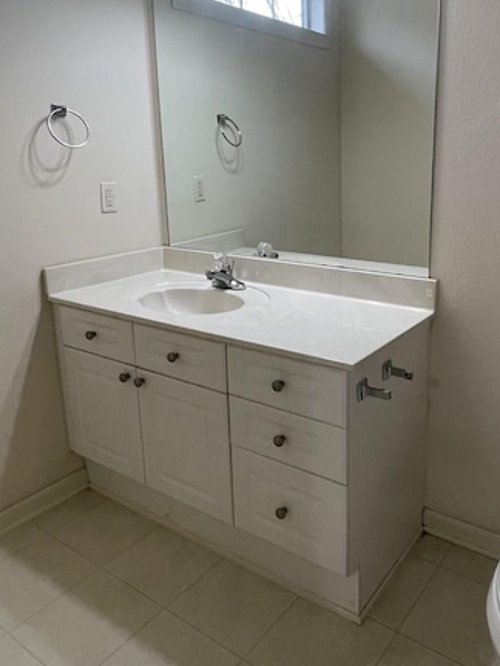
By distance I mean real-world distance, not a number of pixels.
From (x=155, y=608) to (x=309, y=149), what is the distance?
1.59 m

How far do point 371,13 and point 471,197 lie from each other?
685 mm

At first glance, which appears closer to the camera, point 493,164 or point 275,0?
point 493,164

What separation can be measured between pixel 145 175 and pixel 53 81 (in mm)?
486

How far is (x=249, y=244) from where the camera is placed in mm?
2226

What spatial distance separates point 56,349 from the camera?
2.19 metres

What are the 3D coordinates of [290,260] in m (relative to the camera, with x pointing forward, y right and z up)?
(2.07, 0.16, 0.28)

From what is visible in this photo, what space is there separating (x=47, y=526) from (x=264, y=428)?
1.07 meters

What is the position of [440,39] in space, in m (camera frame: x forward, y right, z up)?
(1.49, 0.56, 0.86)

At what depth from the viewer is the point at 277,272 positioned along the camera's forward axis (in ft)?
6.77

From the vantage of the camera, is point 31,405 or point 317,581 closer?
point 317,581

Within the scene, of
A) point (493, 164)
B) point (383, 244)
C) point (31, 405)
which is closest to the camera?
point (493, 164)

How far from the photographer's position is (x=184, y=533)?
6.81 ft

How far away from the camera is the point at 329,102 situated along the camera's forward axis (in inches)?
74.2

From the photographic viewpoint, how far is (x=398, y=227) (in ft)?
5.80

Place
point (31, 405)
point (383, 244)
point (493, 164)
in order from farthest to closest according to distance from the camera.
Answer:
1. point (31, 405)
2. point (383, 244)
3. point (493, 164)

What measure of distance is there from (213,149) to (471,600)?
1830 millimetres

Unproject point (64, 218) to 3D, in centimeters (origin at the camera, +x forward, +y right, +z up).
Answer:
(208, -66, 43)

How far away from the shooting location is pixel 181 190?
232 cm

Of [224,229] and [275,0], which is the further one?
[224,229]

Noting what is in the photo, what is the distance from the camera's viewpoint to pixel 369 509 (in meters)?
1.58

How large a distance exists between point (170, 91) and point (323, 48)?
678 mm

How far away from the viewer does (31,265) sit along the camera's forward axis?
2033mm
